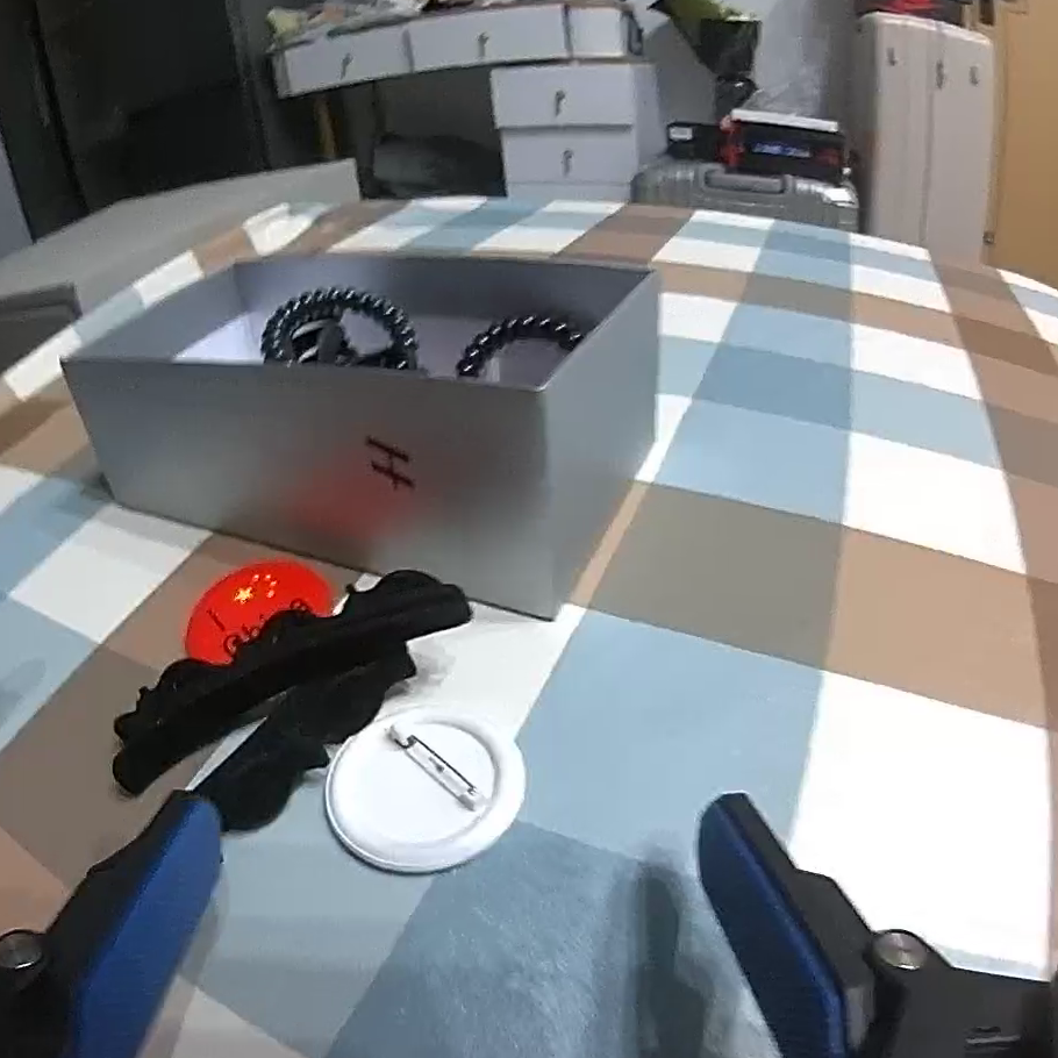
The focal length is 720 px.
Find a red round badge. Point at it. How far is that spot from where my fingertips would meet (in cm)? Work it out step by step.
Where the fingertips would meet: at (469, 803), depth: about 12.9 cm
Red round badge: at (252, 593), depth: about 19.5 cm
Ahead = object depth - fingertip depth = 19.5 - 12.9 = 6.6 cm
Right of the fingertips: about -6.0 cm
Down from the fingertips: about -4.0 cm
Straight-line distance = sqrt(ahead^2 + right^2 + down^2) = sqrt(6.6^2 + (-6.0)^2 + (-4.0)^2) = 9.8 cm
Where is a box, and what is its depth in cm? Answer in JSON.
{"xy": [498, 484], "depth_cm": 16.0}
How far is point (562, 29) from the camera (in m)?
1.22
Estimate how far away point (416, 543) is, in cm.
18.7
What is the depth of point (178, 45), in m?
1.48
